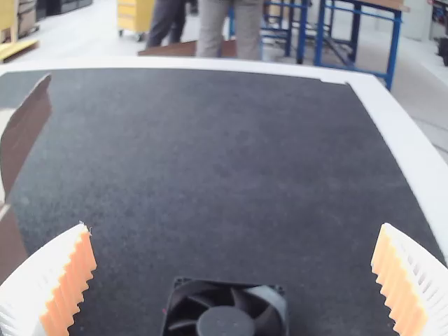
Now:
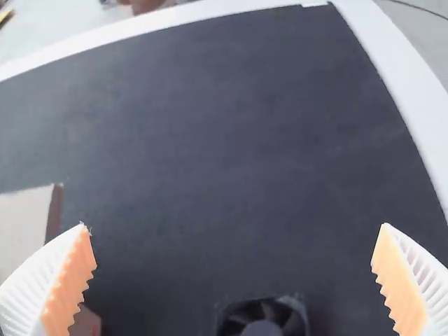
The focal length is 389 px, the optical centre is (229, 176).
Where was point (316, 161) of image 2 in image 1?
[311, 190]
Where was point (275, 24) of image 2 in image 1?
[289, 88]
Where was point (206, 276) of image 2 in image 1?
[169, 261]
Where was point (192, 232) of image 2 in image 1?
[165, 220]
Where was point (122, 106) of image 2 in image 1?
[123, 113]
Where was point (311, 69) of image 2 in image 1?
[318, 125]
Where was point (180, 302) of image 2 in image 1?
[131, 280]
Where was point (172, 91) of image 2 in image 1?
[177, 113]
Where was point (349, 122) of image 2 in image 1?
[350, 168]
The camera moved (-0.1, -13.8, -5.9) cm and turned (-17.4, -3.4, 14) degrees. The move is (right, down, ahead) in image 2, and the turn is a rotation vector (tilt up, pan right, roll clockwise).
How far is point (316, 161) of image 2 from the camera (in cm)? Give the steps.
Match in image 1: (311, 190)
Lens distortion: small
With the camera's turn undone = (311, 190) rotated by (17.4, 3.4, -14) degrees = (326, 45)
Shift in y = 45 − 161 = -116 px
Pixels from centre = 45 − 176 = -131 px
Depth = (focal length × move down − pixels from centre × move ahead) / shift = (389 × (-13.8) − (-131) × (-5.9)) / (-116) = (-5368.2 − 772.9) / (-116) = -6141.1 / (-116) = 52.9 cm
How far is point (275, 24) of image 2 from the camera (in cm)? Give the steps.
Match in image 1: (289, 88)
Lens distortion: too large to triangulate
Estimated depth ≈ 81.9 cm
